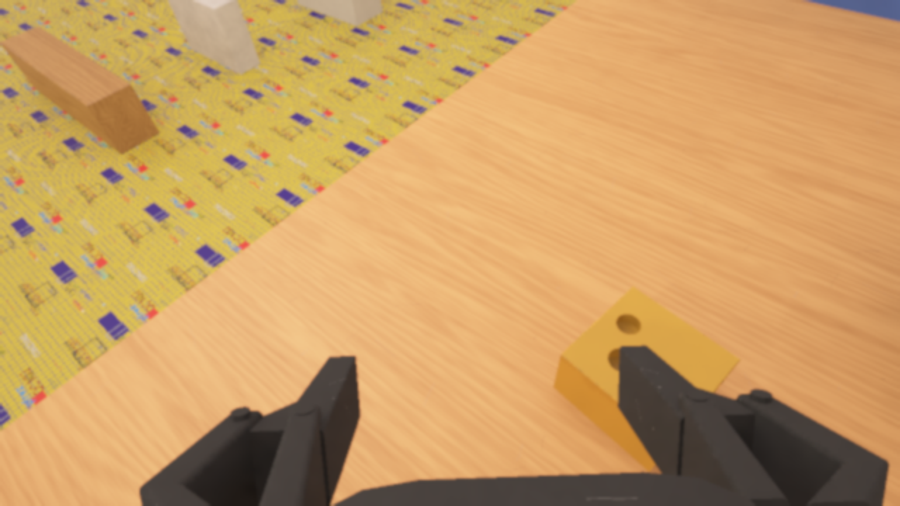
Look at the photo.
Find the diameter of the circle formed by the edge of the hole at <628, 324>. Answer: 1.3 cm.
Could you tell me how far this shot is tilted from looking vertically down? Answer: 40°.
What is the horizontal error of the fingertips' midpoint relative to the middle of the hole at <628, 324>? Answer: 10.3 cm.
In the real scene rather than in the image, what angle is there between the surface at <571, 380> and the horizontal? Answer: 90°.
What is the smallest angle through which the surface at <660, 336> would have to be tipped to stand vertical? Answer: 90°.
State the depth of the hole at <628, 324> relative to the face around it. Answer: 0.7 cm.
